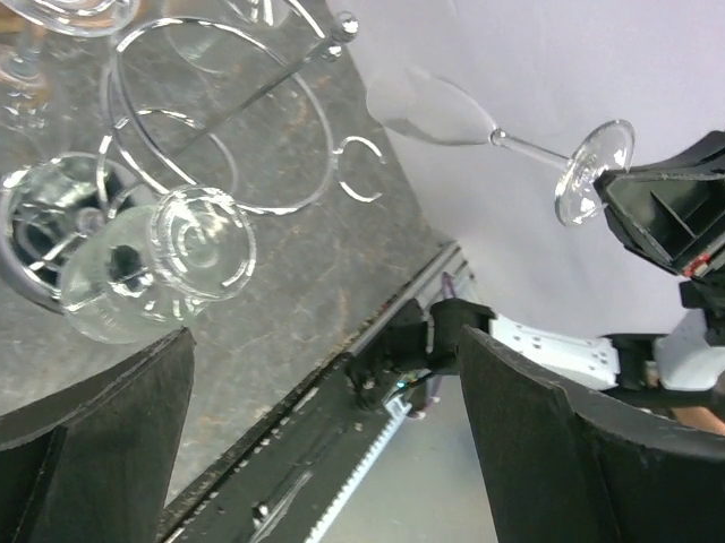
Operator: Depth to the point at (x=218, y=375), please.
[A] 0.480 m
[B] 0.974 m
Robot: A
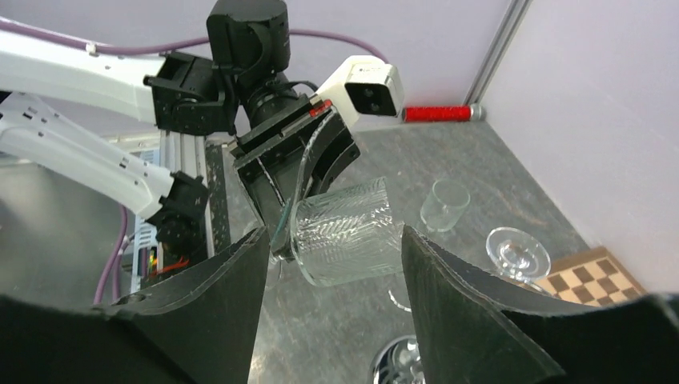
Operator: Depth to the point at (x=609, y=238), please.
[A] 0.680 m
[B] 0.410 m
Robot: A
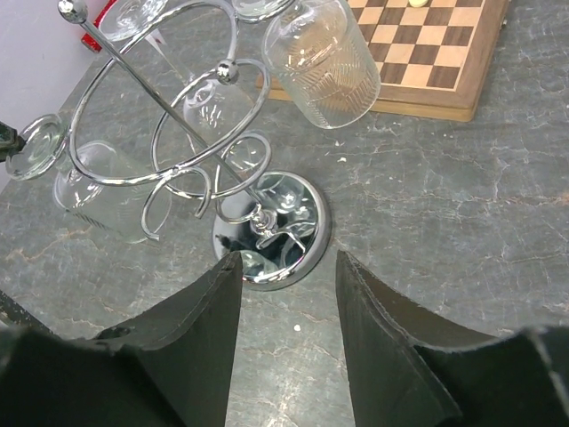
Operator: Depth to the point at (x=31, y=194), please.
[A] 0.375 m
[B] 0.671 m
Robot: B
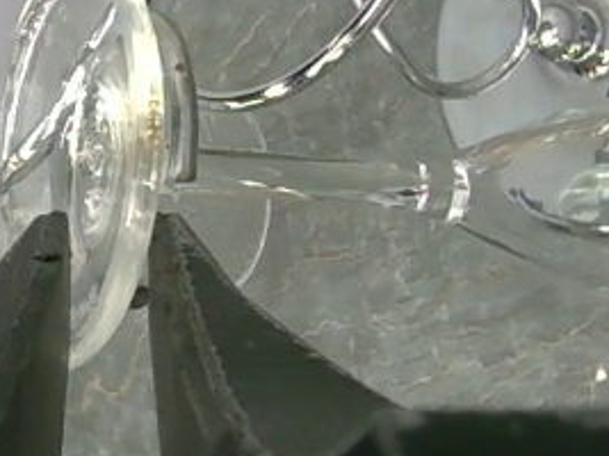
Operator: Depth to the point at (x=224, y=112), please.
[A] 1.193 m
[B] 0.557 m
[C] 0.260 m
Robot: B
